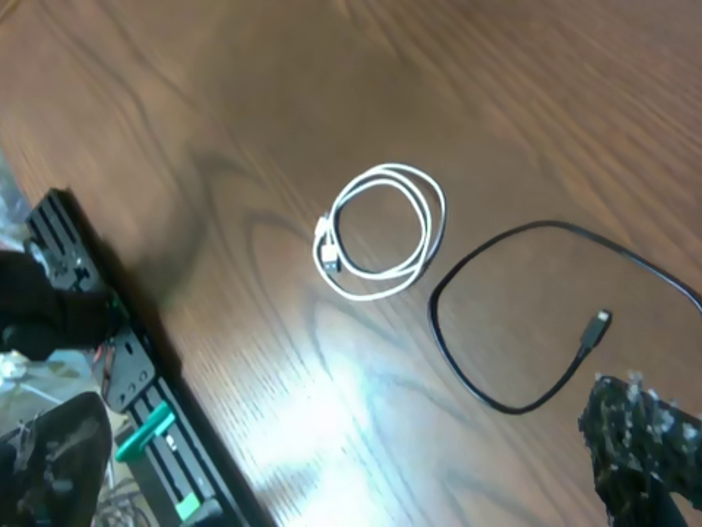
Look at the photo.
Is it the case that the point at (218, 221) is closer to the camera than the point at (108, 111)? (yes/no) yes
Compare the depth of the point at (252, 201) and the point at (442, 384). Which is farther? the point at (252, 201)
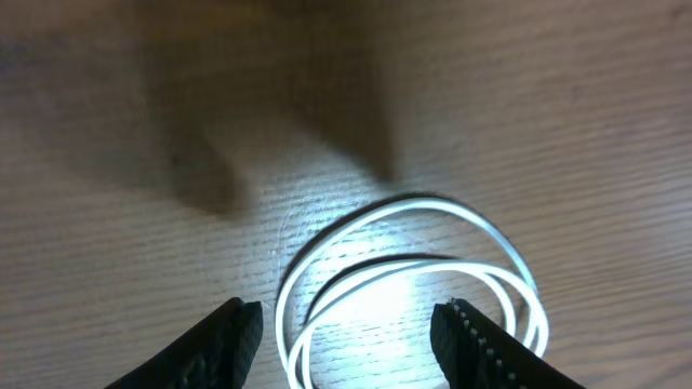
Is it the case that the point at (320, 152) is closer to the camera than the point at (634, 266)? (yes/no) yes
Compare the depth of the point at (283, 22) and the point at (573, 270). Which is farther? the point at (573, 270)
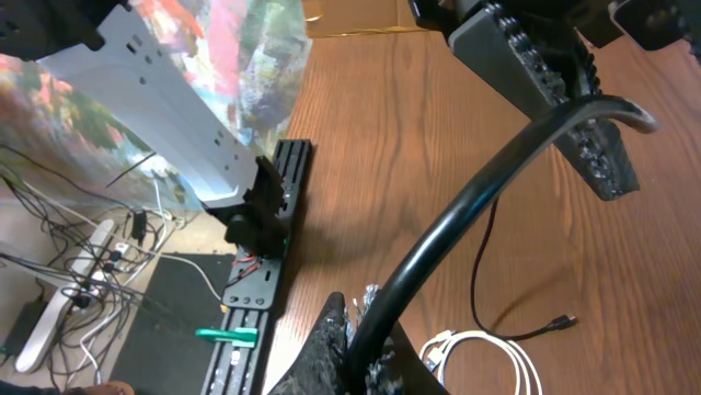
Is it the case that the point at (662, 164) is closer to the camera than the point at (46, 249)? (yes/no) yes
Compare the depth of the point at (313, 135) and the point at (112, 365). Which is farther? the point at (112, 365)
